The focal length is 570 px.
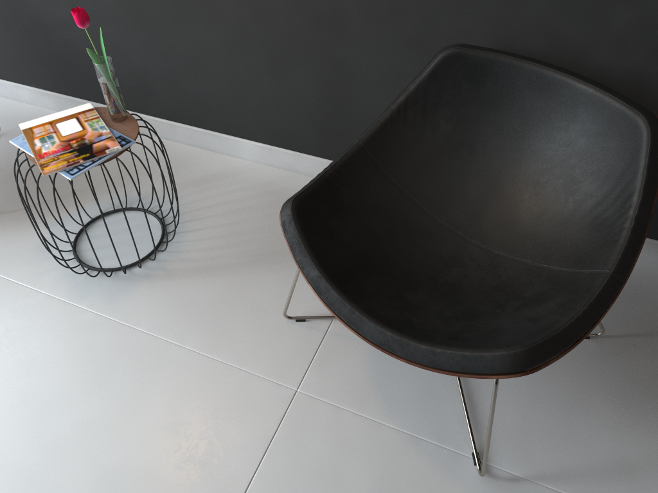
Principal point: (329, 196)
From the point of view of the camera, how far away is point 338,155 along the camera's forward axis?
6.93 ft

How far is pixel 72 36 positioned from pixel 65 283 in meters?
1.04

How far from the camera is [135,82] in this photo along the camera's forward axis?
230 cm

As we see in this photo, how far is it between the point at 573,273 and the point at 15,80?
2.49 m

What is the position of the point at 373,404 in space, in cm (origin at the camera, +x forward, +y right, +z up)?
(150, 12, -55)

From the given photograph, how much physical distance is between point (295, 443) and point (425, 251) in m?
0.60

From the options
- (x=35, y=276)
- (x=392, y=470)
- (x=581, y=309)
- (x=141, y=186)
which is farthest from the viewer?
(x=141, y=186)

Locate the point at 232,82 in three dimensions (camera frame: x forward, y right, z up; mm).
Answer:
(2099, -358, 420)

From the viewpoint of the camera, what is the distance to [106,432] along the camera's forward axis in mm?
1451

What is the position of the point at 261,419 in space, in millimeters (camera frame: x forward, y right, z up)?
(1473, -176, -581)

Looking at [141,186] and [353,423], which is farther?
[141,186]

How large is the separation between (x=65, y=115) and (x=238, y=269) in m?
0.72

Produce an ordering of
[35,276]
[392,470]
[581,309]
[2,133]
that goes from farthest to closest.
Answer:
[2,133] → [35,276] → [392,470] → [581,309]

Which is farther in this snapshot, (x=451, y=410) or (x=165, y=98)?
(x=165, y=98)

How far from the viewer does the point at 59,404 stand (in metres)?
1.51

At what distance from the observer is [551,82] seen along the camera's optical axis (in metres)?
1.47

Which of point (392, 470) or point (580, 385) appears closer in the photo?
point (392, 470)

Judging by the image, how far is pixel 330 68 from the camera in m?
1.89

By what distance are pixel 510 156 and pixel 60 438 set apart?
1.39m

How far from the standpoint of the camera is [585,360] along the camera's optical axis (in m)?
1.59

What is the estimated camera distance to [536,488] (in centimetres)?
134

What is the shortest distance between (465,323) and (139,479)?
863 mm

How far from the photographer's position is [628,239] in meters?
1.25
